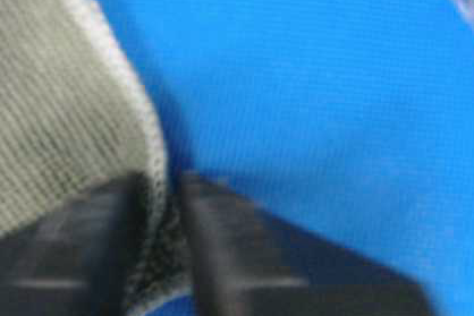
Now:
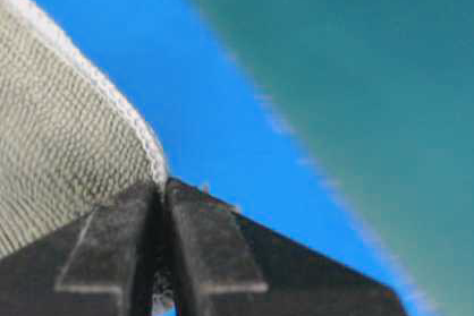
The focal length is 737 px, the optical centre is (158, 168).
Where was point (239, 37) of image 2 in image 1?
out of view
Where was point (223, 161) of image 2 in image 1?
[289, 19]
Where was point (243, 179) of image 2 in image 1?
[326, 52]
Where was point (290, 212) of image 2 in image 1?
[418, 111]
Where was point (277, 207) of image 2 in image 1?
[392, 104]
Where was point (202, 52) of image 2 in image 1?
out of view
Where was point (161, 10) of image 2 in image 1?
out of view
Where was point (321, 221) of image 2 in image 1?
out of view
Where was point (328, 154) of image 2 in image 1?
out of view
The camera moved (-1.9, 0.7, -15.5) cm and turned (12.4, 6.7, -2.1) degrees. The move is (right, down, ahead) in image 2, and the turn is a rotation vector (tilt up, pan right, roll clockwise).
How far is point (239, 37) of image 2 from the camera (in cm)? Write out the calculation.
In image 1: out of view, so can't triangulate
Estimated depth ≈ 34.9 cm
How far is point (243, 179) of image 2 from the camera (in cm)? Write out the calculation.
In image 1: (326, 52)
Lens distortion: small
Without the rotation = (326, 52) rotated by (-12.4, -6.7, 2.1) degrees = (237, 218)
Disparity in y = 218 − 179 = 39 px
Pixels from centre = 218 − 168 = 50 px
Depth = (focal length × move down − pixels from centre × move ahead) / disparity = (737 × 0.7 − 50 × (-15.5)) / 39 = (515.9 − (-775)) / 39 = 1290.9 / 39 = 33.1 cm
